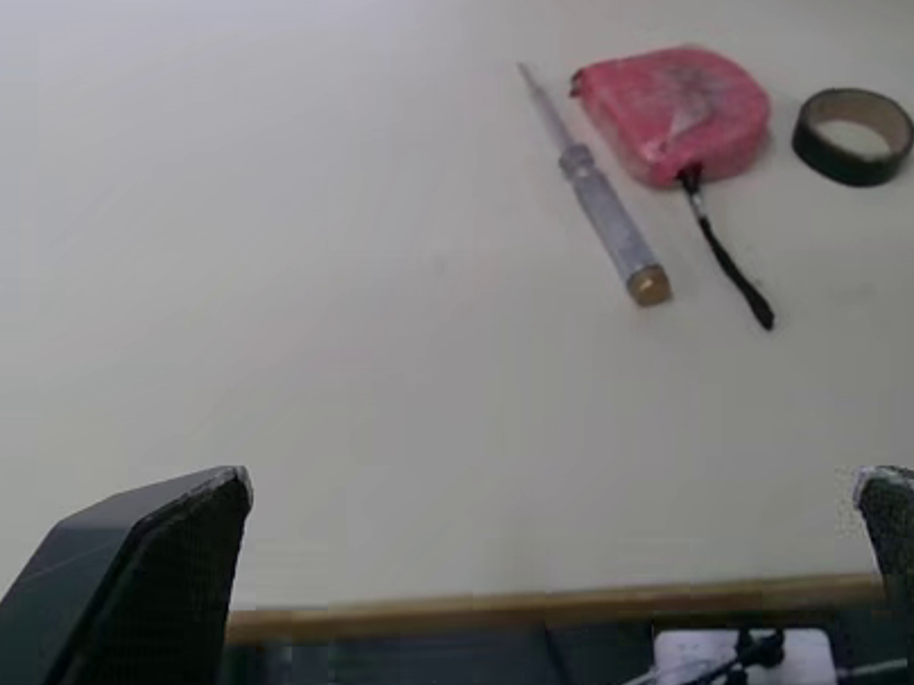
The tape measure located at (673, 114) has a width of 0.060 meters.
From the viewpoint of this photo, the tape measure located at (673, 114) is 0.311 meters away.
